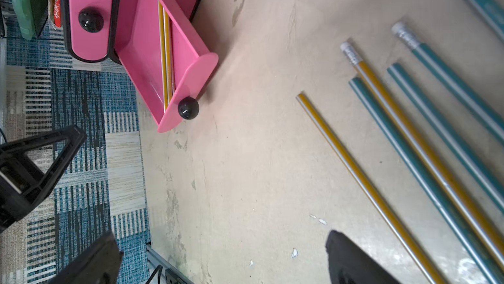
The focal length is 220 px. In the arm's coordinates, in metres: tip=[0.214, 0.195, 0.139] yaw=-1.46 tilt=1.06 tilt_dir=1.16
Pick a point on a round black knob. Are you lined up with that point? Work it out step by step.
Round black knob: pixel (90, 19)
Where the gripper would land if it went straight down: (363, 195)
Error right in the picture ~ -0.275 m
Error up in the picture ~ 0.178 m
Picture right, in the arm's axes = (cos(yaw), sin(yaw)) = (cos(-1.46), sin(-1.46)) = (0.111, -0.994)
Picture up, in the arm's axes = (-sin(yaw), cos(yaw)) = (0.994, 0.111)
Move = error right * picture right + error up * picture up = -0.275 * (0.111, -0.994) + 0.178 * (0.994, 0.111) = (0.146, 0.293) m
Target = tip + move = (0.214, 0.195) + (0.146, 0.293) = (0.360, 0.488) m
Length of the move = sqrt(0.146**2 + 0.293**2) = 0.327 m
Lined up (within 0.02 m)? 0.327 >= 0.02, so no
